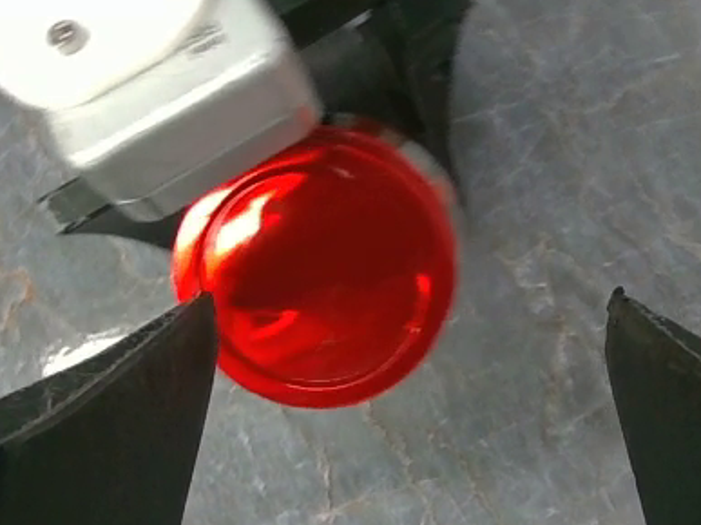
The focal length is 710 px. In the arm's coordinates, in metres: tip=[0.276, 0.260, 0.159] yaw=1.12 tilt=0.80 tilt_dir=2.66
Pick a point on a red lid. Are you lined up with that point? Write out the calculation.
Red lid: at (321, 254)
Going straight down, the gripper lands at: (410, 311)
Error right in the image ≈ -0.020 m
Error up in the image ≈ 0.013 m
Image right, in the arm's axes = (cos(yaw), sin(yaw)) = (cos(1.12), sin(1.12)) = (0.436, 0.900)
Image up, in the arm's axes = (-sin(yaw), cos(yaw)) = (-0.900, 0.436)
Move = error right × image right + error up × image up = -0.020 × (0.436, 0.900) + 0.013 × (-0.900, 0.436) = (-0.020, -0.012) m
Goal = tip + move = (0.276, 0.260) + (-0.020, -0.012) = (0.256, 0.248) m
Distance to move = √((-0.020)² + (-0.012)²) = 0.023 m
Lined up (within 0.02 m)? 0.023 ≥ 0.02, so no
